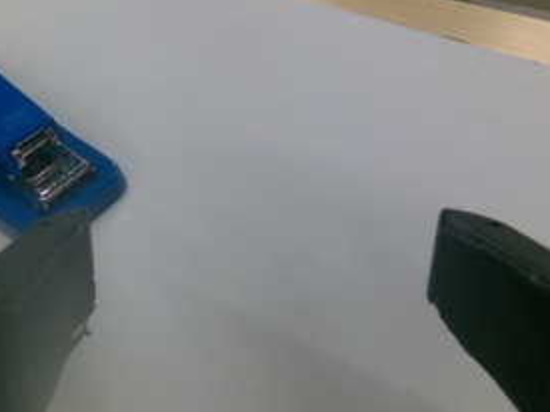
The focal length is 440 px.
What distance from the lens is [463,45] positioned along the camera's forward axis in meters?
0.271

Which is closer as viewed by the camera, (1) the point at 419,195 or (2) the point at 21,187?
(2) the point at 21,187

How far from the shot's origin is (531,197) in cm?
19.5

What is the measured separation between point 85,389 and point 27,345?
0.079m

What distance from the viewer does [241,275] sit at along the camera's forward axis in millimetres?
162

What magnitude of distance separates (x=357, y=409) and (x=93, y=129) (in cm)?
16.9

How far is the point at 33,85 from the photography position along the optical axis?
22.7 cm

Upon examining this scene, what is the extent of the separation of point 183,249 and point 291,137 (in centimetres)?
8.0

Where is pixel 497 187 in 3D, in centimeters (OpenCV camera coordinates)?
(9.4, -0.8, 19.8)

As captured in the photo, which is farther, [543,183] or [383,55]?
[383,55]

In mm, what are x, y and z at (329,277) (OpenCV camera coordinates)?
(19, 26, 164)

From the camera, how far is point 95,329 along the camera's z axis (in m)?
0.143

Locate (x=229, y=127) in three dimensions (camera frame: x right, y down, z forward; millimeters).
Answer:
(-23, -39, 213)

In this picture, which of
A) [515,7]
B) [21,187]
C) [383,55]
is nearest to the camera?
[21,187]

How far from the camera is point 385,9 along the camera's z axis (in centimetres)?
34.3

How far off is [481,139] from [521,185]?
3.0 centimetres

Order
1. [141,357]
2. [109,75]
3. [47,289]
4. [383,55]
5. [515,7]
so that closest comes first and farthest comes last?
[47,289], [141,357], [109,75], [383,55], [515,7]

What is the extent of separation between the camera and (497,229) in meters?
0.090

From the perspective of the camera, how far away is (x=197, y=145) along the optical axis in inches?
8.06

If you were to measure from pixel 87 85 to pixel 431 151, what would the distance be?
0.595ft

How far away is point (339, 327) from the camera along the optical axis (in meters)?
0.152
